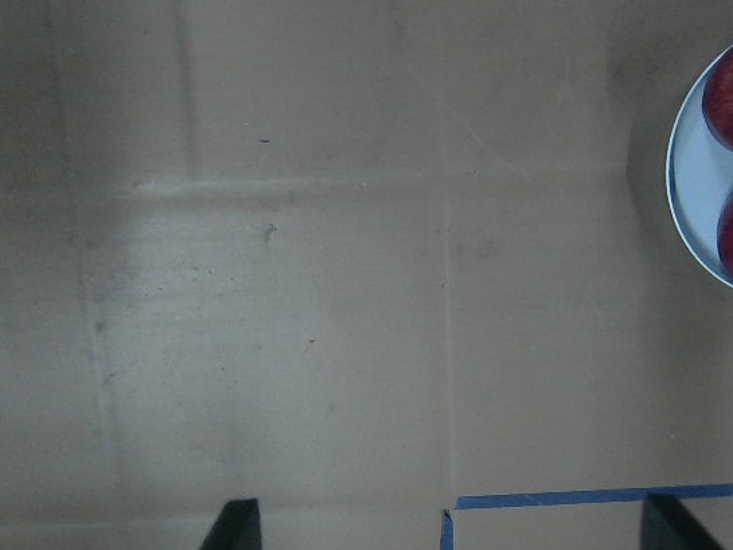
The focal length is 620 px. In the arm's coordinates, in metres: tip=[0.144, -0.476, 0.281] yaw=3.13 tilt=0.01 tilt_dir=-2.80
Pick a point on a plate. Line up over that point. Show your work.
Plate: at (704, 171)
Where the gripper would land: (415, 331)
Offset right in the picture ≈ 0.194 m
Offset up in the picture ≈ 0.105 m
Picture right, in the arm's axes = (cos(yaw), sin(yaw)) = (cos(3.13), sin(3.13)) = (-1.000, 0.012)
Picture up, in the arm's axes = (-sin(yaw), cos(yaw)) = (-0.012, -1.000)
Move = offset right × picture right + offset up × picture up = 0.194 × (-1.000, 0.012) + 0.105 × (-0.012, -1.000) = (-0.195, -0.103) m
New position = tip + move = (0.144, -0.476) + (-0.195, -0.103) = (-0.051, -0.579) m
Distance to move = √((-0.195)² + (-0.103)²) = 0.221 m
Lined up before the move (within 0.02 m)? 0.221 ≥ 0.02, so no
